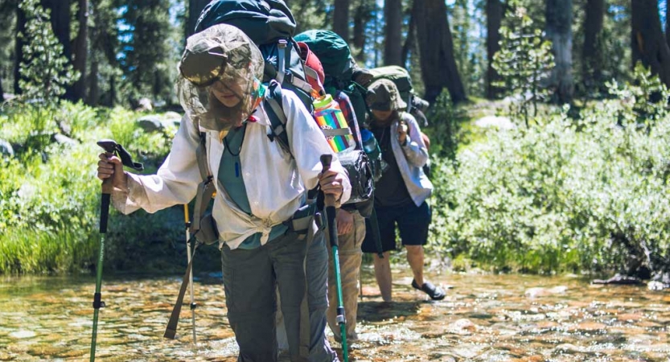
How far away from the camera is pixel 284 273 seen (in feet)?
13.2

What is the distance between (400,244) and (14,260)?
538 centimetres

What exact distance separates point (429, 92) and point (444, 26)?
1.79 metres

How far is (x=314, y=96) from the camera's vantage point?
4.83 meters

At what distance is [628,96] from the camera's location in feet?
43.9

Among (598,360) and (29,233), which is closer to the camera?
(598,360)

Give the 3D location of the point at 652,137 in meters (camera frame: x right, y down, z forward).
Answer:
(4.20, -0.58, 10.86)

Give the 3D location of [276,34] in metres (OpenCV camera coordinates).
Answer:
(-0.33, -0.81, 4.58)

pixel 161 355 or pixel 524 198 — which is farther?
pixel 524 198

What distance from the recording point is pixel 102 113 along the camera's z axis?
57.3 feet

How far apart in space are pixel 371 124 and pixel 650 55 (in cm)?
1106

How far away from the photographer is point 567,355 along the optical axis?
593 centimetres

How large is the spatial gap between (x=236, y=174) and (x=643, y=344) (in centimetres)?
381

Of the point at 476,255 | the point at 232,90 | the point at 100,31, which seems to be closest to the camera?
the point at 232,90

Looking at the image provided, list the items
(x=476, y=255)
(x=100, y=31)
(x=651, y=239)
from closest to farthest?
(x=651, y=239), (x=476, y=255), (x=100, y=31)

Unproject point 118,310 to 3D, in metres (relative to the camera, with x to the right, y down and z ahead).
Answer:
(-2.08, 1.24, 7.89)

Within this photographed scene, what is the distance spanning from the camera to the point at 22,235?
34.4ft

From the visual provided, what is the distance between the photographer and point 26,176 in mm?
12172

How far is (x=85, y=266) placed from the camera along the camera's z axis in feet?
34.7

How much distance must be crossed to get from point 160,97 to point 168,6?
14.5 feet

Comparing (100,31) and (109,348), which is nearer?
(109,348)

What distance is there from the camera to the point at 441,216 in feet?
40.4

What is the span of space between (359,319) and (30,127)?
9.17m
